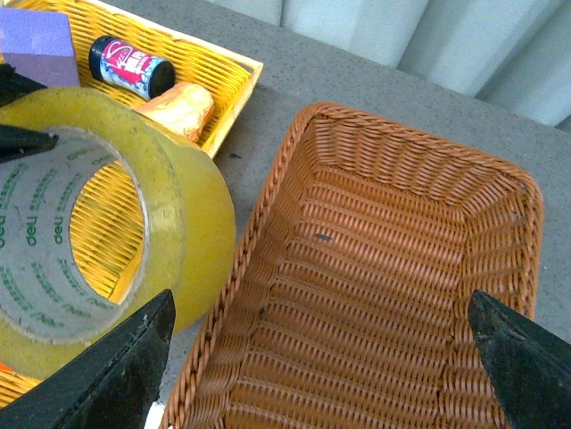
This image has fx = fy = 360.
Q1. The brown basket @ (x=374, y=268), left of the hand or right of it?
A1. right

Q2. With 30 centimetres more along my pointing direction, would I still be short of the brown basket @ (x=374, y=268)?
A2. Nope

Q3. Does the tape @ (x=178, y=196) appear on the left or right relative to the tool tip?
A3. left

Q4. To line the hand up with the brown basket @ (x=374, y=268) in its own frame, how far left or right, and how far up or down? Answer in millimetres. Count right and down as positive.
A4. (76, 141)

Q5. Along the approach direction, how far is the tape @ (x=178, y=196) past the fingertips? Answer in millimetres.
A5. 33

